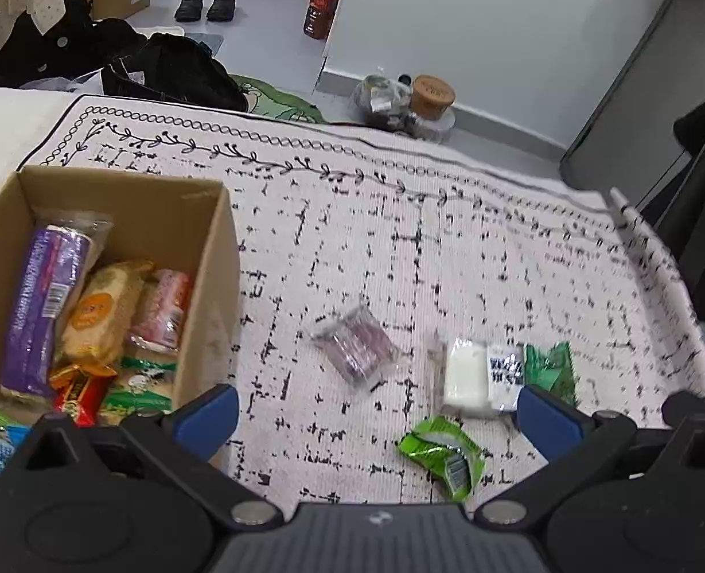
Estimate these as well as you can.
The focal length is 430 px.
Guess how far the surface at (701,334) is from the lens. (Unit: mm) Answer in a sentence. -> Relative to the camera, the surface at (701,334) sits at a depth of 288 mm.
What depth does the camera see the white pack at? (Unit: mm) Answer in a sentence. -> Relative to the camera, the white pack sits at a depth of 266 mm.
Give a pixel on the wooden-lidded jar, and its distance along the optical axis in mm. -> (432,96), 1101 mm
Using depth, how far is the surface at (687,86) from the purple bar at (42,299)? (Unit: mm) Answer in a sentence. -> A string stretched from the surface at (687,86) to the purple bar at (42,299) would measure 1287 mm.
